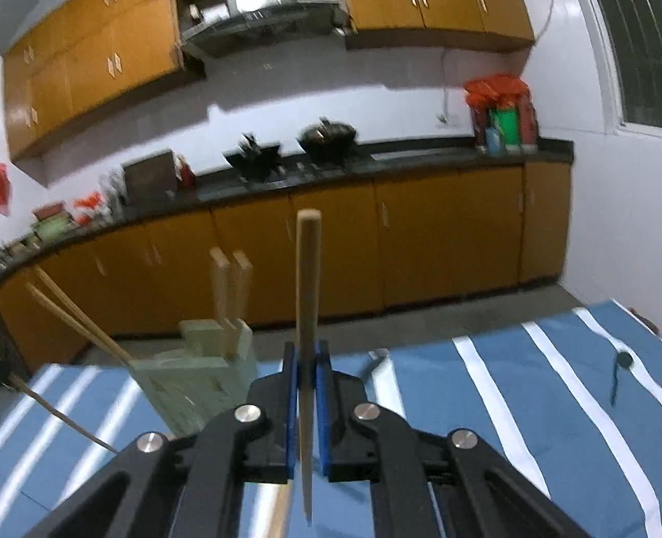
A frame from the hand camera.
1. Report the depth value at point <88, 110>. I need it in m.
1.3 metres
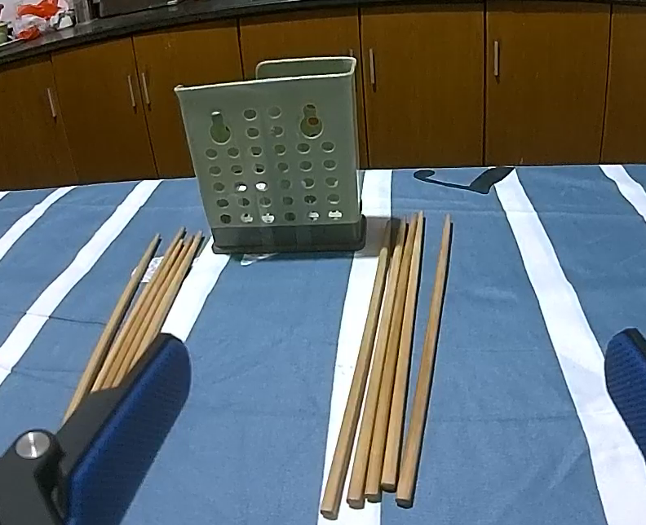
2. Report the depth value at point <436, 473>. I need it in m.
0.2 metres
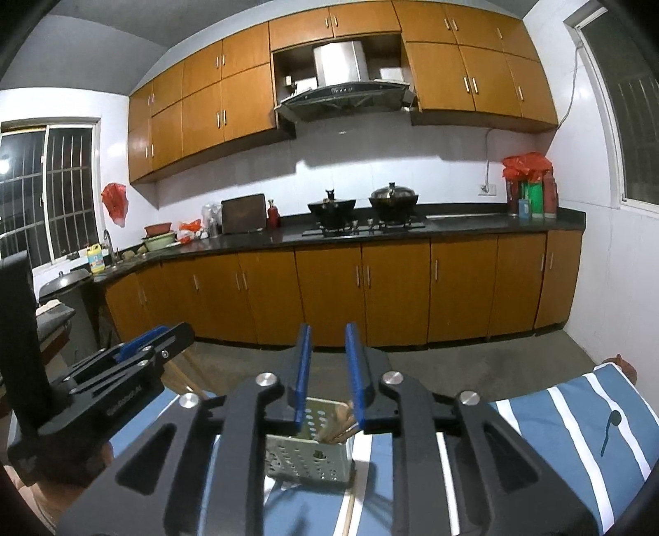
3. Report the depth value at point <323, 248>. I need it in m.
1.4 metres
